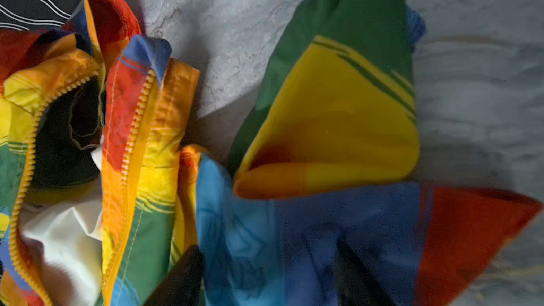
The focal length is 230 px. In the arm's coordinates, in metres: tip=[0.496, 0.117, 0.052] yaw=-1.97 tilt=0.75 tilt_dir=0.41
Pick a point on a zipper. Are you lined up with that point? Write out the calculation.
Zipper: pixel (30, 160)
Spot straight below the gripper: (303, 225)
Offset right in the picture ≈ -0.153 m
Offset up in the picture ≈ 0.031 m
Picture right, in the arm's axes = (cos(yaw), sin(yaw)) = (cos(-1.97), sin(-1.97)) = (-0.389, -0.921)
Picture up, in the arm's axes = (-sin(yaw), cos(yaw)) = (0.921, -0.389)
Move = offset right × picture right + offset up × picture up = -0.153 × (-0.389, -0.921) + 0.031 × (0.921, -0.389) = (0.088, 0.129) m
Target = tip + move = (0.496, 0.117) + (0.088, 0.129) = (0.584, 0.246) m
Distance to move = √(0.088² + 0.129²) = 0.156 m
Lined up (within 0.02 m)? 0.156 ≥ 0.02, so no
